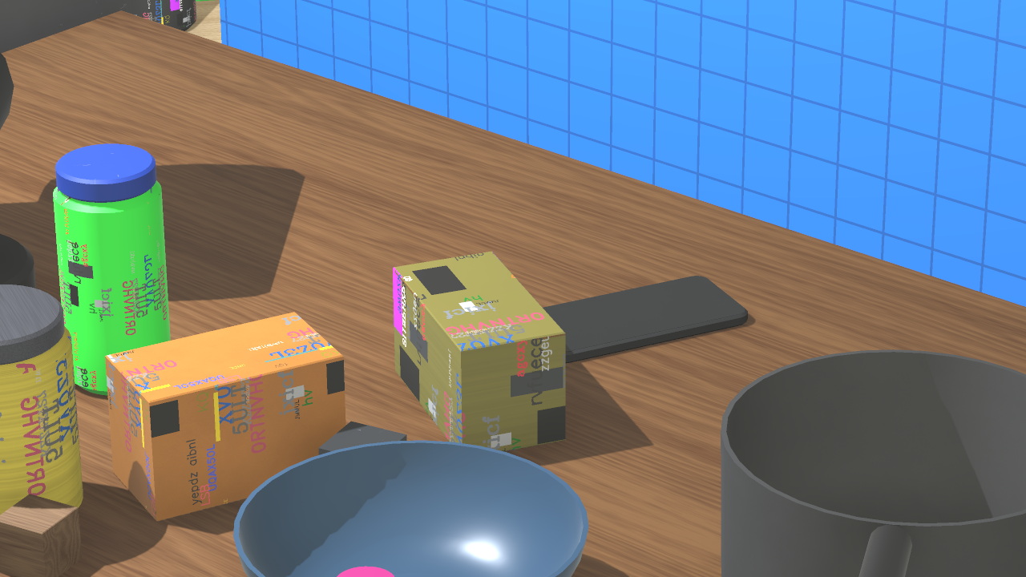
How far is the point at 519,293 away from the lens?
74.86 inches

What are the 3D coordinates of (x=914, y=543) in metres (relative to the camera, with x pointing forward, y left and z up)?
(1.561, -0.203, -0.129)

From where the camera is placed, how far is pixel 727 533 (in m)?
1.651

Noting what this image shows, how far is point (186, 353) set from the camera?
5.963 feet

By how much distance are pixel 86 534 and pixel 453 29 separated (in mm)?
831

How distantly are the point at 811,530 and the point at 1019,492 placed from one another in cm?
20.1

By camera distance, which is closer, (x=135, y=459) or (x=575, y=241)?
(x=135, y=459)

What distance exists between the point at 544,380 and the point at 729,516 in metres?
0.247

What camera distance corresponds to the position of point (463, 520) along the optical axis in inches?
69.06

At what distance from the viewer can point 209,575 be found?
1741 millimetres

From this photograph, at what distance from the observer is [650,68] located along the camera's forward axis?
2.382 metres

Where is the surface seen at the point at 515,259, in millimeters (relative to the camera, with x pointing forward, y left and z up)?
(2124, -1, 20)

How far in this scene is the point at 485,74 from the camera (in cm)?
250.4

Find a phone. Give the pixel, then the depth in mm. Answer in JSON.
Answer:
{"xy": [644, 316], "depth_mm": 2021}

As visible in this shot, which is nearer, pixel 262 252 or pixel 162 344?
pixel 162 344

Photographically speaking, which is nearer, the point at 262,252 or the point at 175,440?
the point at 175,440

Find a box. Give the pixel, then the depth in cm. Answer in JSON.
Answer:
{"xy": [221, 411], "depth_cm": 178.9}

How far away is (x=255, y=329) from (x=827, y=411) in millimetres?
350

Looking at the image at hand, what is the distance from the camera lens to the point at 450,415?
187.2cm
